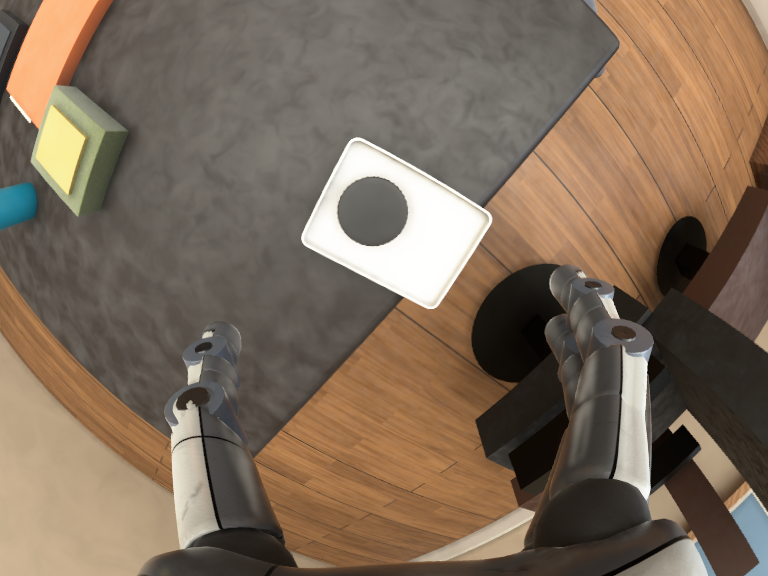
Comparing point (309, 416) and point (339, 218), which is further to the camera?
point (309, 416)

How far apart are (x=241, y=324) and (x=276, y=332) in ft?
0.153

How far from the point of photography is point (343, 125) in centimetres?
28.5

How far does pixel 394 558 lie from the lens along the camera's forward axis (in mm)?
2168

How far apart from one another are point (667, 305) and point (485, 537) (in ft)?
7.558

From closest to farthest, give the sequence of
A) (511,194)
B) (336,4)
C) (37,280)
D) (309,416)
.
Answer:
(336,4)
(37,280)
(511,194)
(309,416)

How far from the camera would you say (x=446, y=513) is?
181.5 cm

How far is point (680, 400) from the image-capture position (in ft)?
1.974

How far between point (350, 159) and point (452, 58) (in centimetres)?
14.8

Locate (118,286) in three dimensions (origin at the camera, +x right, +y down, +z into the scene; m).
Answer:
(-0.380, -0.002, 0.350)

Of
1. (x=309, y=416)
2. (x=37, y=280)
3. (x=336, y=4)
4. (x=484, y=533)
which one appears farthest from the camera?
(x=484, y=533)

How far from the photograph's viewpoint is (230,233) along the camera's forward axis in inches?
12.81

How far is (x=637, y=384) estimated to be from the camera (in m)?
0.051

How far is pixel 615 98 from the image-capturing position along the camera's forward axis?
0.881 m

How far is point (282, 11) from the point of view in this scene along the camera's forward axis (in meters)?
0.234

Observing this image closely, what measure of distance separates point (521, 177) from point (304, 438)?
61.23 inches

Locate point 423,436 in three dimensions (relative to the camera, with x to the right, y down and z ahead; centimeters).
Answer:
(19.8, 74.5, 148.9)

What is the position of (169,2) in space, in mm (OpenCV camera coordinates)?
(-257, -342, 212)

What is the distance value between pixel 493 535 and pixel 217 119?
8.980 ft

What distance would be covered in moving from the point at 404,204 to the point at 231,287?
22.0 centimetres

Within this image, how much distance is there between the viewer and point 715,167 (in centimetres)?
92.8

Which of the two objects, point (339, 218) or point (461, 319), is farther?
point (461, 319)
